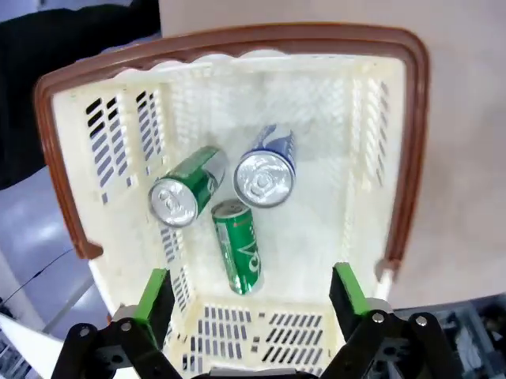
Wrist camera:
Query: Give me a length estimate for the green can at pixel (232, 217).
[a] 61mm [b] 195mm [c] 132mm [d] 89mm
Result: c
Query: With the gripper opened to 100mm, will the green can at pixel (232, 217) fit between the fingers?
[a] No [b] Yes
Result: b
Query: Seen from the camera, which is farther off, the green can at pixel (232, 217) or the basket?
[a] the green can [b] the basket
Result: a
